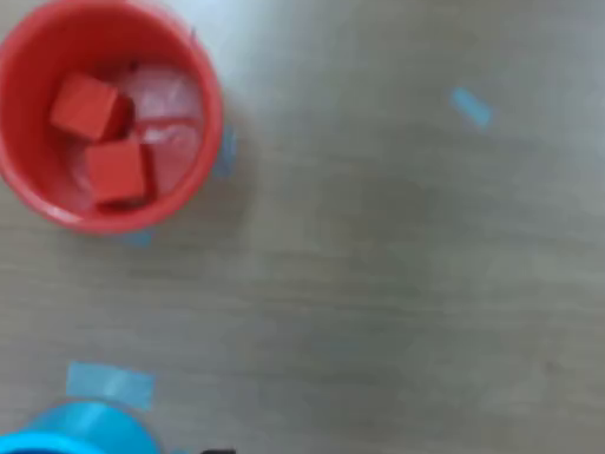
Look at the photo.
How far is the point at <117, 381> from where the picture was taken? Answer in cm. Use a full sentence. The point at <117, 381> lies at roughly 37 centimetres from the camera.
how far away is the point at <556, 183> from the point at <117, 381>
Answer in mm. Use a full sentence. Between the point at <117, 381> and the point at <556, 183>, the distance is 246 millimetres.
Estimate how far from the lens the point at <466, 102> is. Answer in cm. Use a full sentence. The depth of the point at <466, 102> is 37 centimetres.
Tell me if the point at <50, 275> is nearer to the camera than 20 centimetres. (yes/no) No
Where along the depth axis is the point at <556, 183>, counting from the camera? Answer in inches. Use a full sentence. The point at <556, 183> lies at roughly 15 inches from the camera.
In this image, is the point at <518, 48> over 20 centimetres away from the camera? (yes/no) Yes
